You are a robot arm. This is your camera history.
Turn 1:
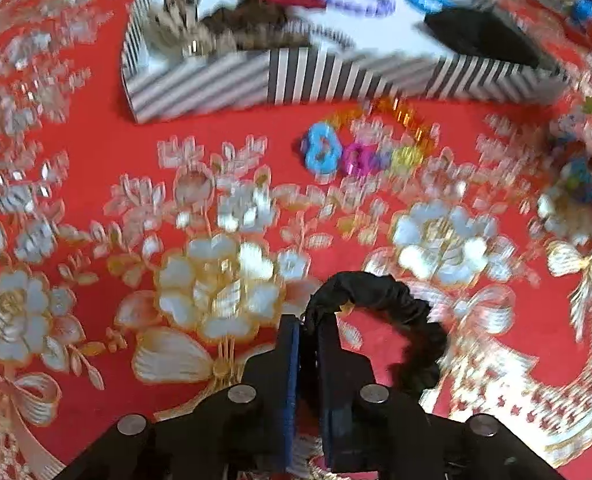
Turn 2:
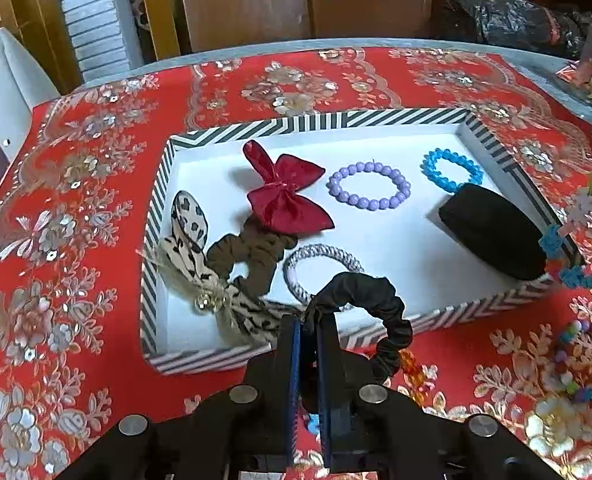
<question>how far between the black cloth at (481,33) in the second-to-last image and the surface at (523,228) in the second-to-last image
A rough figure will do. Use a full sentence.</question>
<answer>Between the black cloth at (481,33) in the second-to-last image and the surface at (523,228) in the second-to-last image, the distance is 7 in.</answer>
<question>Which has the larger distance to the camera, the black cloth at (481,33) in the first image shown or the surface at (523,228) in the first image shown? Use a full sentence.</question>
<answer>As for the black cloth at (481,33) in the first image shown and the surface at (523,228) in the first image shown, the farther away is the black cloth at (481,33) in the first image shown.</answer>
